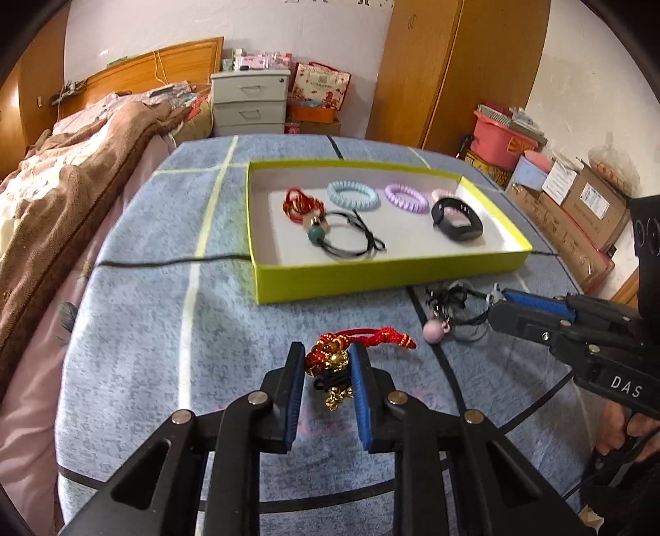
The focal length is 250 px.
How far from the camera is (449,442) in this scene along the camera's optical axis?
0.06 m

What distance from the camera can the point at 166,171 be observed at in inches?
10.05

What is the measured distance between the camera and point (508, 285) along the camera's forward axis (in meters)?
0.21

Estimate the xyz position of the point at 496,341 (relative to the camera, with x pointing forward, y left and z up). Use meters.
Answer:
(0.164, -0.134, -0.045)

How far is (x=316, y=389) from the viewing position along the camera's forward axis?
0.402 ft

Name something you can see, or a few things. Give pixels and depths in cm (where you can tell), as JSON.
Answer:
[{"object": "red bin", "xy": [503, 140], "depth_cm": 75.6}, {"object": "black wristband", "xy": [456, 219]}, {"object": "yellow-green tray", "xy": [371, 276], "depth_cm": 16.1}, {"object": "pink bell", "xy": [434, 332], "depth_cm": 15.1}]

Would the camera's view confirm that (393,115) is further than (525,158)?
Yes

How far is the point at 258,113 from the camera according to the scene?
105.2 cm

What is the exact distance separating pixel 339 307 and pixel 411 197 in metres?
0.19

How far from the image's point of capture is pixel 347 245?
0.667 ft

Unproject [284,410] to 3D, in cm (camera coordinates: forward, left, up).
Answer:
(7.5, 1.4, -4.1)

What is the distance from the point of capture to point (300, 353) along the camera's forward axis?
0.11 metres

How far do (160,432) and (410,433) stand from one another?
7.6 centimetres

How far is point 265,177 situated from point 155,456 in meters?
0.24

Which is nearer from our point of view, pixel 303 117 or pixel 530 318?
pixel 530 318

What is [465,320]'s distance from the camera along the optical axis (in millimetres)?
172

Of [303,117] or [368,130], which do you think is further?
[368,130]

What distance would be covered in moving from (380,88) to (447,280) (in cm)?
170.2
